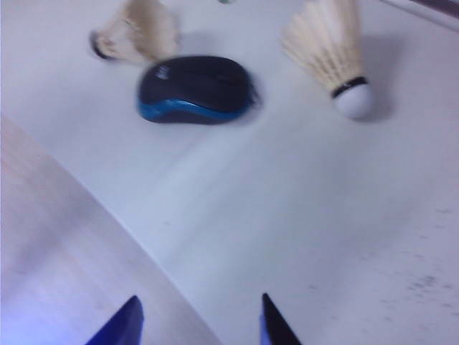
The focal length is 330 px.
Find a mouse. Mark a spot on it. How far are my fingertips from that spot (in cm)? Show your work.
Where the fingertips would meet: at (203, 298), depth ≈ 9.6 cm
Mouse: at (204, 90), depth ≈ 25.1 cm
Ahead = object depth - fingertip depth = 25.1 - 9.6 = 15.5 cm
Right of the fingertips ≈ -1.3 cm
Down from the fingertips ≈ -9.9 cm
Distance = √(ahead² + right² + down²) = √(15.5² + (-1.3)² + (-9.9)²) = 18.4 cm
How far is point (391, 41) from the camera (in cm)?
27.8
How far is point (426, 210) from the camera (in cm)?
21.6
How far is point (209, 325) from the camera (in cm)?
21.0
